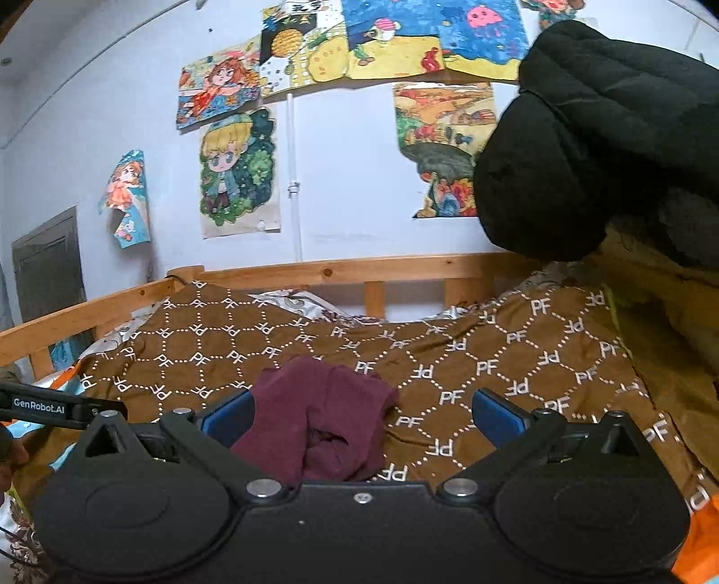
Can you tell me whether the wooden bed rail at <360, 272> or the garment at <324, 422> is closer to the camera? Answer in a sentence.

Pretty sure it's the garment.

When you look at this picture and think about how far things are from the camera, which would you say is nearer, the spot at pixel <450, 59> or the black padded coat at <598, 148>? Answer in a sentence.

I'd say the black padded coat at <598, 148>.

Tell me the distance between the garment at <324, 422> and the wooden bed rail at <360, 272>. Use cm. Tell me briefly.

Roughly 48.2 cm.

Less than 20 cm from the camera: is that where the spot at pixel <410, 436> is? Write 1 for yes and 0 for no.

0

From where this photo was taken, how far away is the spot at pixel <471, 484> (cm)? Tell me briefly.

Estimated at 5.6 cm.

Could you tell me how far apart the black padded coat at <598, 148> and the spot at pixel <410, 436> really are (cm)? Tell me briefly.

Around 47.9 cm.

